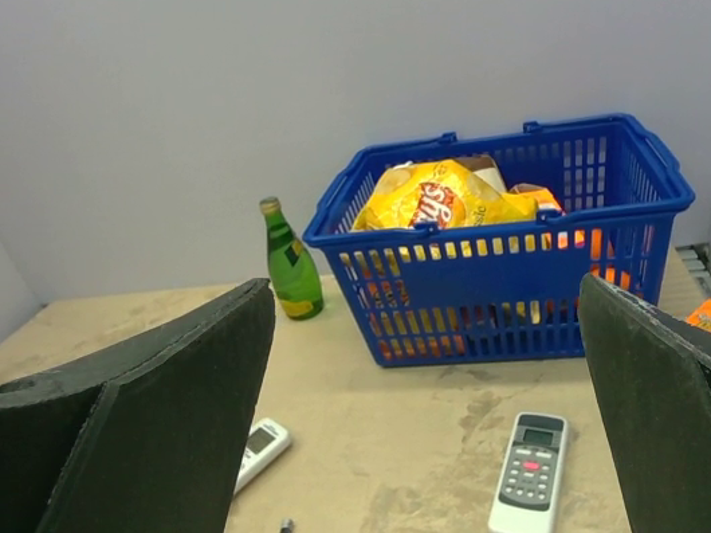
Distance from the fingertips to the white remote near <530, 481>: 39.5 centimetres.
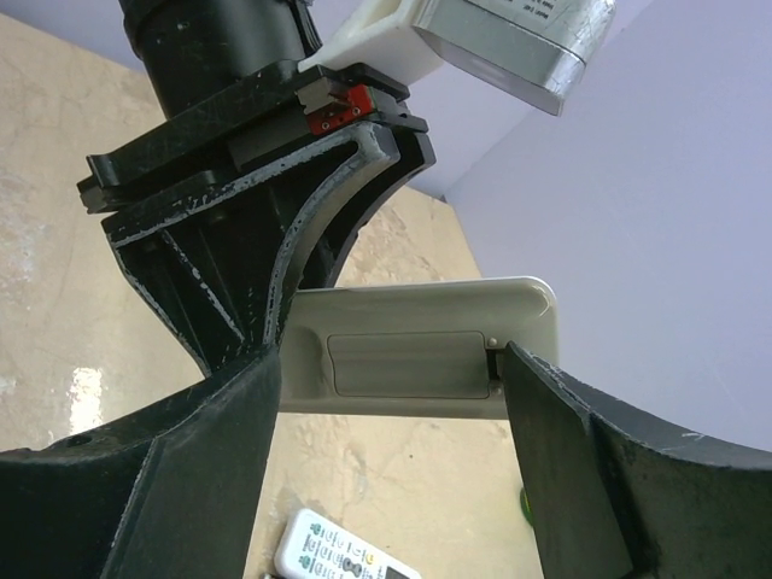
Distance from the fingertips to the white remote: 27.8 centimetres.
